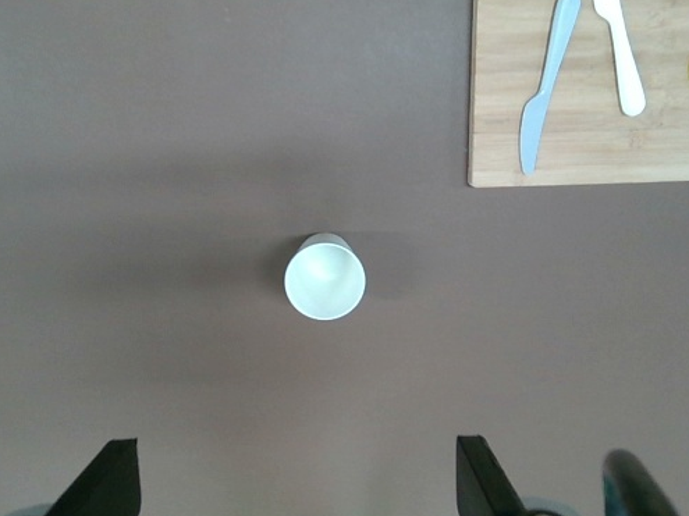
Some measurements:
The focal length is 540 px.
Q: Give an estimate of the distance between pixel (198, 121) and pixel (42, 501). Use inches.
A: 20.3 inches
Q: What's the range from the camera to pixel (42, 501) (inches)?
A: 26.2 inches
Q: Is pixel (437, 461) or pixel (93, 259) the nearer one?
A: pixel (93, 259)
Q: What's the camera depth reading for pixel (238, 82) (inches)?
A: 20.9 inches
Q: what is distance of pixel (255, 298) to the camera
Use inches.
A: 23.5 inches
